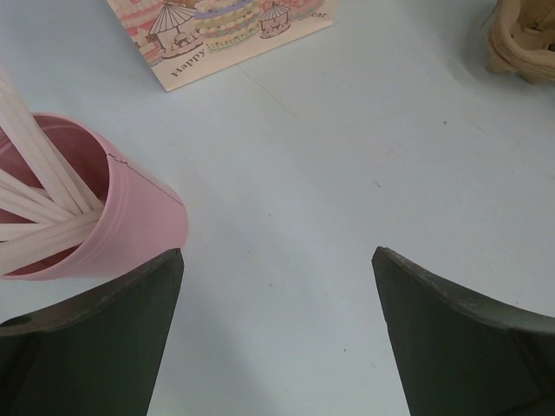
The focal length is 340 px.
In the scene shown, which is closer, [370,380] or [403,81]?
[370,380]

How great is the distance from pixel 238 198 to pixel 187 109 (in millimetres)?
119

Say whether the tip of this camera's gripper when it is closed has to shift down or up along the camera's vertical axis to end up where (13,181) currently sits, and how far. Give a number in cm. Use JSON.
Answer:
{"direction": "up", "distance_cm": 3.7}

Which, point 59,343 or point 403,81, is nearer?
point 59,343

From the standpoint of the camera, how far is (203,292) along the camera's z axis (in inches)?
13.38

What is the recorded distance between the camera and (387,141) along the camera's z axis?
1.198 feet

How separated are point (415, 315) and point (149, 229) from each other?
8.51 inches

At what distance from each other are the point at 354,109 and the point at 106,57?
0.961 feet

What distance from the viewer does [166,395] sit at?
32.3cm

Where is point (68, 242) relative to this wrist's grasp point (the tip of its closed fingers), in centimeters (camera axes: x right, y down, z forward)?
(-14.6, 0.4, 8.5)

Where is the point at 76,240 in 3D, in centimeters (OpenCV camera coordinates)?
(-14.5, 2.1, 24.0)

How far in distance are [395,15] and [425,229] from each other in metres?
0.253

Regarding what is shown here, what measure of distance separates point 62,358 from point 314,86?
36.4 centimetres

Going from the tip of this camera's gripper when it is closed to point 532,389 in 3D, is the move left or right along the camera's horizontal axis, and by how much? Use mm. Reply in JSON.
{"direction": "right", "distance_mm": 46}

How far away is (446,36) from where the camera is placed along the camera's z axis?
38.7 centimetres

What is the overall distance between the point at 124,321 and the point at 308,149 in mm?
297

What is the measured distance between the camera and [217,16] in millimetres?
319

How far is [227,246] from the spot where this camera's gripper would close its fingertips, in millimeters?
206

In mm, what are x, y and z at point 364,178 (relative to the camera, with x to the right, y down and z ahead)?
(89, -35, 358)

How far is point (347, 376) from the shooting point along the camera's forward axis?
32.2 centimetres

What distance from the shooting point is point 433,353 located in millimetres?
92

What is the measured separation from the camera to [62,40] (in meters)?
0.396

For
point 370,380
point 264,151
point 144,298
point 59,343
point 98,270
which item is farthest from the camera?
point 264,151

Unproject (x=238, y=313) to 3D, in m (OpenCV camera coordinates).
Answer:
(-0.041, 0.102, 0.335)

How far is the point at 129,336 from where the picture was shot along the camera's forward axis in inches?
3.84

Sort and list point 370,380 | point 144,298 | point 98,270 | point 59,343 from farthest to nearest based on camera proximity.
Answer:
point 370,380 → point 98,270 → point 144,298 → point 59,343

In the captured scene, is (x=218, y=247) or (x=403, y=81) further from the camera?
(x=403, y=81)
